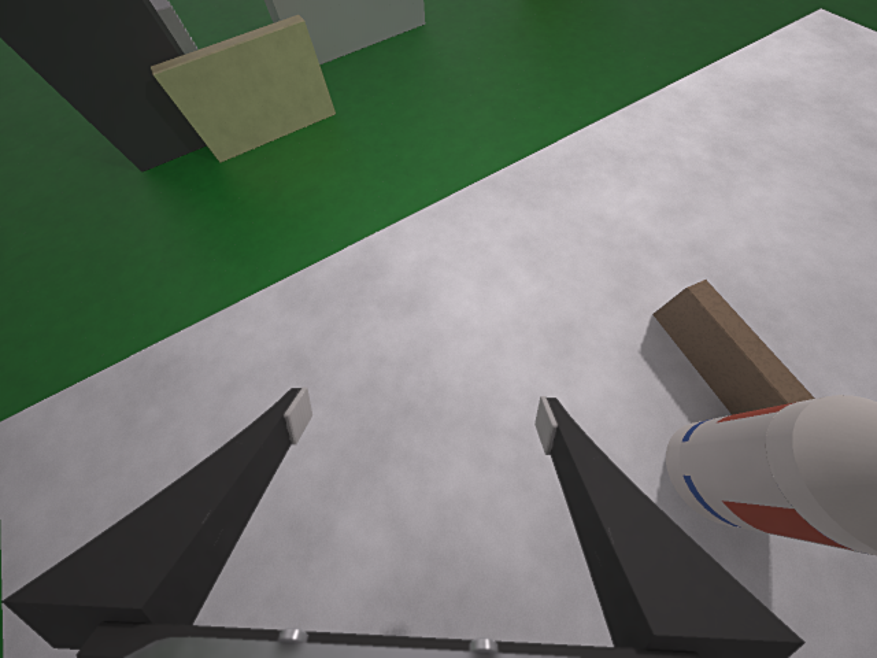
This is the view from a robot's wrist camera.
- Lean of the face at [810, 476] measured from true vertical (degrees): 35
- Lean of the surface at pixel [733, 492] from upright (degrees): 0
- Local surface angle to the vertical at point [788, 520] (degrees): 0
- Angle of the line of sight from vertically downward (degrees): 24
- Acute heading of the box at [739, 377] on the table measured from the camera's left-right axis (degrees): 67
